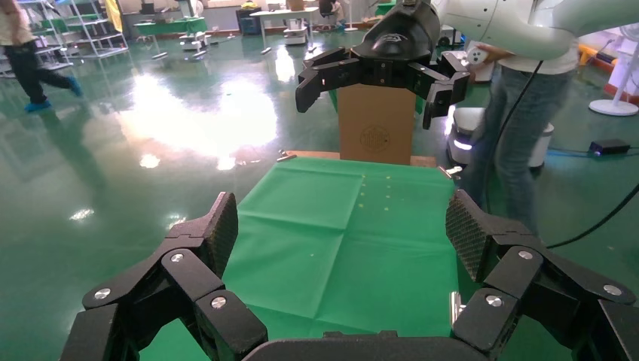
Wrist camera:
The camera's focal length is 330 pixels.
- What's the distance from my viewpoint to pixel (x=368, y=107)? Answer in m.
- Around 1.777 m.
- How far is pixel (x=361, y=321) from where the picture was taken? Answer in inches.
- Around 25.0 in.
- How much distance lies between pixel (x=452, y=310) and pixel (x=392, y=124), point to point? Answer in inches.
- Around 51.5 in.
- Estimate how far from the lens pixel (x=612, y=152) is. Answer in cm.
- Around 243.7 cm.
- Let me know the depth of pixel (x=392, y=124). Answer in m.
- Around 1.807 m.
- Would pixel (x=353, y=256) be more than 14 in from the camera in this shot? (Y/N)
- Y.
